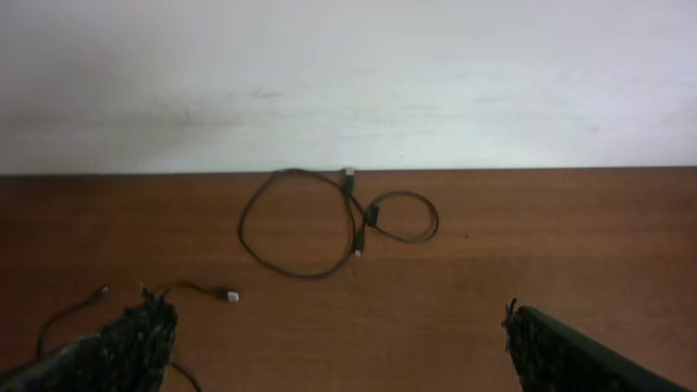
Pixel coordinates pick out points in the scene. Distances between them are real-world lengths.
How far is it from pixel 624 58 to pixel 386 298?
40.3 centimetres

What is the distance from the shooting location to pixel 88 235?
1.736 ft

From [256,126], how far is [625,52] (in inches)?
17.71

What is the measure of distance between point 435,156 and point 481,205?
0.108 m

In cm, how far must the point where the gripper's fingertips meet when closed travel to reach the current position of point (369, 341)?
39.7

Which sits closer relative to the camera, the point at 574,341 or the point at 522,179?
the point at 574,341

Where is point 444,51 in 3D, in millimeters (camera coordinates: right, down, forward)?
(104, -158, 383)

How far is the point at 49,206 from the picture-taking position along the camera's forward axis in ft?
1.816

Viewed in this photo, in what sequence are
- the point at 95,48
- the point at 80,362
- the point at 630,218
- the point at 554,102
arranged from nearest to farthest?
the point at 80,362 → the point at 95,48 → the point at 554,102 → the point at 630,218

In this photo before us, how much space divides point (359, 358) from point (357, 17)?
1.300ft

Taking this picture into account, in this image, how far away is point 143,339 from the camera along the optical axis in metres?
0.080

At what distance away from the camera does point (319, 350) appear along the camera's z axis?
0.454 meters

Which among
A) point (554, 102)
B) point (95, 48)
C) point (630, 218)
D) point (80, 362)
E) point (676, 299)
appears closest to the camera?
point (80, 362)

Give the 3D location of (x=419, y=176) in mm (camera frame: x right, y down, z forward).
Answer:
(116, -33, 584)

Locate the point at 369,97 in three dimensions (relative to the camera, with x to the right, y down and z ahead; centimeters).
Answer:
(2.6, -12.5, 44.5)

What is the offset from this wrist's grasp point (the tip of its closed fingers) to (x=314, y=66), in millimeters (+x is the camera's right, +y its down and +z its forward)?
(-39, -181, 305)

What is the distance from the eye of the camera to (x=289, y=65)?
40.0 cm

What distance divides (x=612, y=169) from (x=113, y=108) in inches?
30.20

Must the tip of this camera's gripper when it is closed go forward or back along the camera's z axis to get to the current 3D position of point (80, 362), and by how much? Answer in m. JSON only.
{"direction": "back", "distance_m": 0.033}

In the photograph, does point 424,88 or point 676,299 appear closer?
point 424,88

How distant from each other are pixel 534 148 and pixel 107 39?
1.884 ft

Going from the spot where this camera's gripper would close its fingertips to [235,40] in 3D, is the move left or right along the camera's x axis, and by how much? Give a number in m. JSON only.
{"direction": "left", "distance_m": 0.118}

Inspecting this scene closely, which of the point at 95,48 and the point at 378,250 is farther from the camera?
the point at 378,250

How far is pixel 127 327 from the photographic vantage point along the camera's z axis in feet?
0.247

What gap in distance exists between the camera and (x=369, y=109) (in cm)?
46.3

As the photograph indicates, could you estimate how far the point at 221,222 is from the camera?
1.777 ft

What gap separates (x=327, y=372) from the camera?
441 millimetres
